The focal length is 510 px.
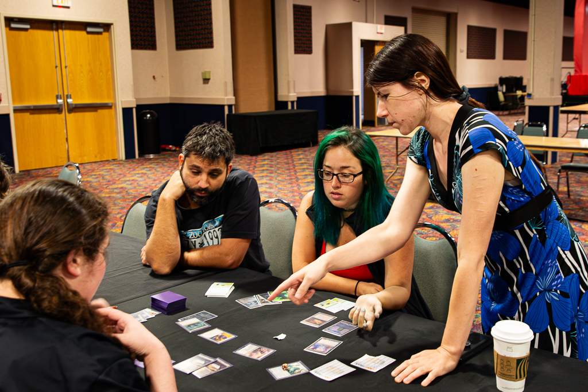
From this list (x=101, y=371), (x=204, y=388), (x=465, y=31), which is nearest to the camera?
(x=101, y=371)

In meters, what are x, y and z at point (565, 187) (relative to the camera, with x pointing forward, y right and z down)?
(6.71, 3.57, -0.11)

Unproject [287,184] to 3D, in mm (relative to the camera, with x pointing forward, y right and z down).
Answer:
(7039, -91, -159)

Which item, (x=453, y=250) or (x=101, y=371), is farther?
(x=453, y=250)

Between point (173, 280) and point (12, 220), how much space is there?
1292mm

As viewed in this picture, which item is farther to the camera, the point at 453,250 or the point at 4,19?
the point at 4,19

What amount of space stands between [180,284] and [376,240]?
904 mm

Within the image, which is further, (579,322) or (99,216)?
(579,322)

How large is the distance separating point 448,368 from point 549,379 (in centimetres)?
24

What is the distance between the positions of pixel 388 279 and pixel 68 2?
347 inches

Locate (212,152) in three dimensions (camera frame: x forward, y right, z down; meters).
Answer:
(2.26, -0.36, -0.19)

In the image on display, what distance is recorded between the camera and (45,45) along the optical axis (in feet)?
28.4

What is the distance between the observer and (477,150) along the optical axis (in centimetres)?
125

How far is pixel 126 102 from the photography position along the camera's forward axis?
971cm

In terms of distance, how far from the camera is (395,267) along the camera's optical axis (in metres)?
1.88

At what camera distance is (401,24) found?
51.4 ft

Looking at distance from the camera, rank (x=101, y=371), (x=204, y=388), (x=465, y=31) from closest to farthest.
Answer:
1. (x=101, y=371)
2. (x=204, y=388)
3. (x=465, y=31)

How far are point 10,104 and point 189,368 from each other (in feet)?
27.4

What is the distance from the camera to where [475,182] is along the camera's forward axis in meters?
1.24

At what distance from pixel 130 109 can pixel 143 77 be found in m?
1.37

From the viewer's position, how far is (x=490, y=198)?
122cm

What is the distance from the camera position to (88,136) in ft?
31.1

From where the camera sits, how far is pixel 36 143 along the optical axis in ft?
28.8
